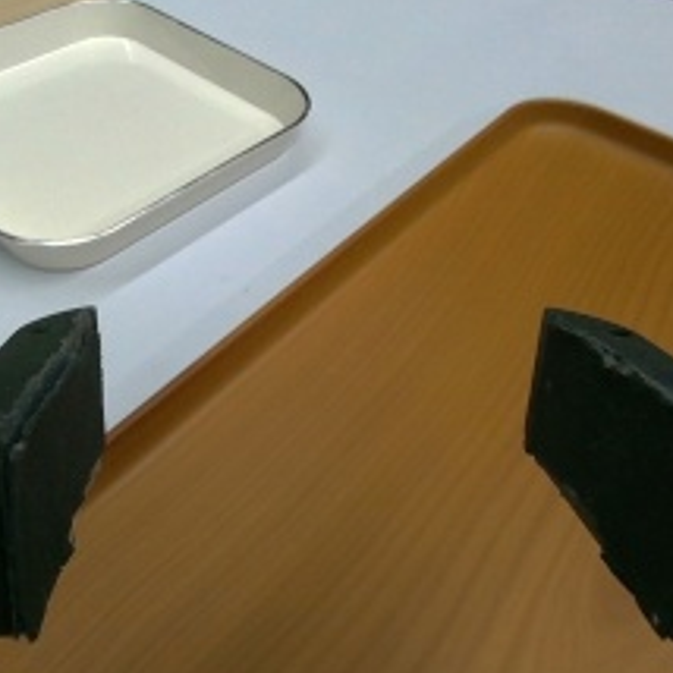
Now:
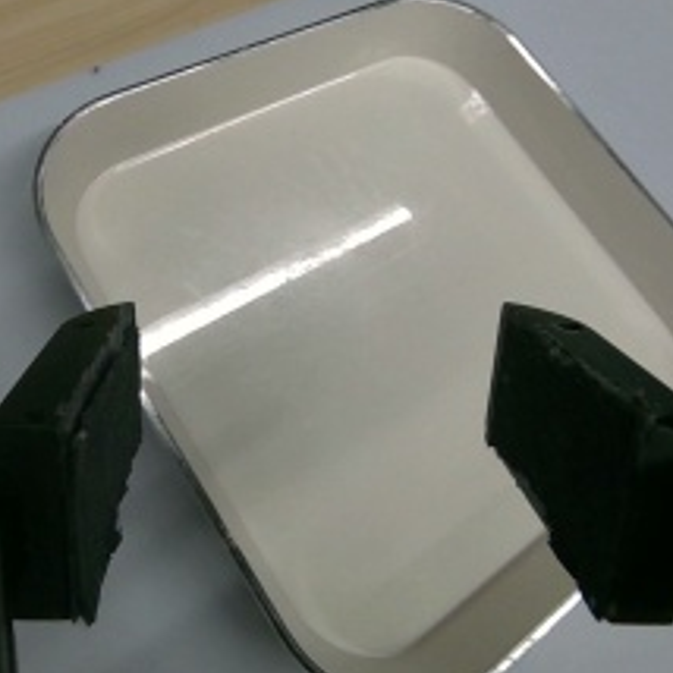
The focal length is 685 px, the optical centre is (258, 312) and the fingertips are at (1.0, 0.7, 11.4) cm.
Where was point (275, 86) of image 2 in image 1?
[9, 58]
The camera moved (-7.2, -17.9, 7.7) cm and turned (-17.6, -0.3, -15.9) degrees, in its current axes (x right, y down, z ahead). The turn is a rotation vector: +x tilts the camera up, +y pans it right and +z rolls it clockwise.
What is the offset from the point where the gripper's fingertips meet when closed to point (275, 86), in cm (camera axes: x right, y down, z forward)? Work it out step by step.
In image 1: (9, 58)
Lens distortion: small
Corrected for the turn = (9, 58) rotated by (17.6, 0.3, 15.9) degrees = (90, -296)
Disparity in y = -296 - 86 = -382 px
Pixels from centre = -296 - 312 = -608 px
Depth = (focal length * move down - pixels from centre * move ahead) / disparity = (685 * (-17.9) - (-608) * 7.7) / (-382) = (-12261.5 - (-4681.6)) / (-382) = -7579.9 / (-382) = 19.8 cm
Right of the camera = (x - centre x) * depth / focal length = (275 - 258) * 19.8 / 685 = 0.5 cm
Down from the camera = (y - centre y) * depth / focal length = (86 - 312) * 19.8 / 685 = -6.5 cm
Offset = (right, down, depth) - fingertips = (0.5, -6.5, 19.8) - (1.0, 0.7, 11.4) = (-0.5, -7.2, 8.4) cm
Between the fingers? no
